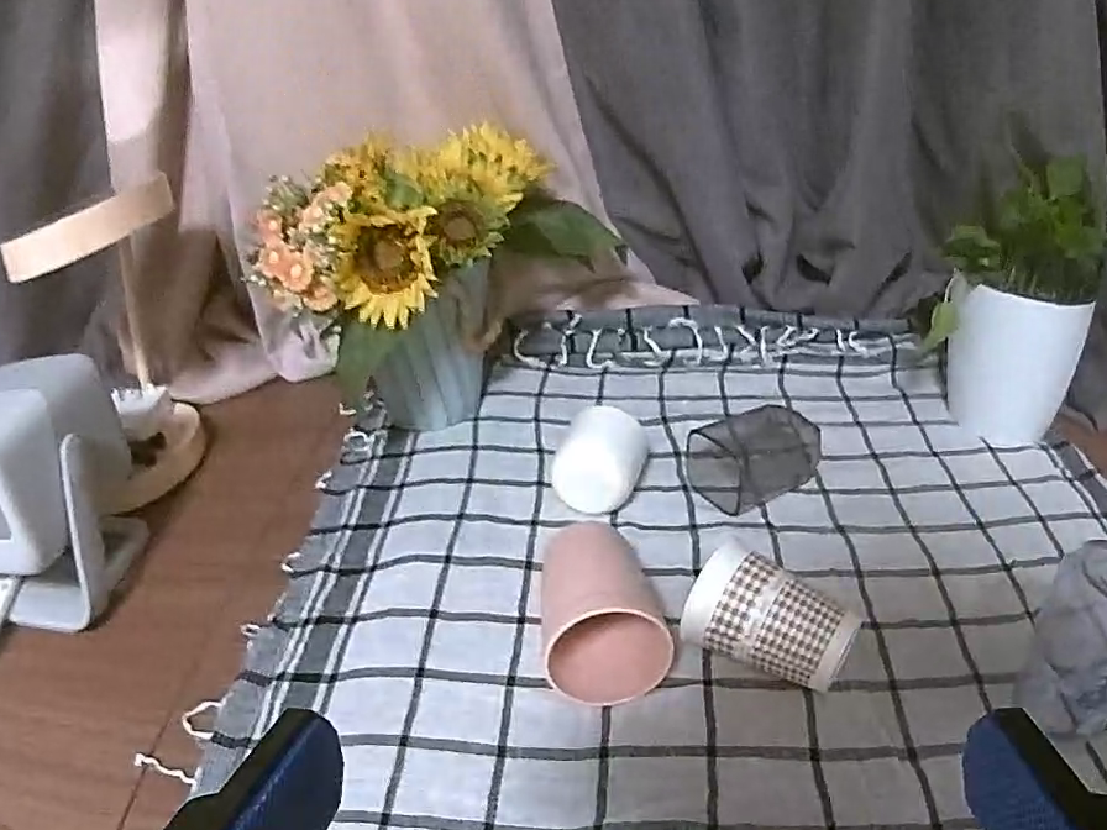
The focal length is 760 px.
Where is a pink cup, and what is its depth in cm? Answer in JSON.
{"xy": [609, 644], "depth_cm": 45.0}
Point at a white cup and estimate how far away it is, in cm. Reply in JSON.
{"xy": [602, 455], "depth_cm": 56.5}
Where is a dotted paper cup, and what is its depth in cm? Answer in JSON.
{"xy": [746, 610], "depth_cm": 42.7}
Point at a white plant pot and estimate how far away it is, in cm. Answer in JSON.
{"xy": [1014, 348], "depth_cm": 60.6}
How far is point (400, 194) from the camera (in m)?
0.530
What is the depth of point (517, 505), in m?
0.600
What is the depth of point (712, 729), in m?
0.421
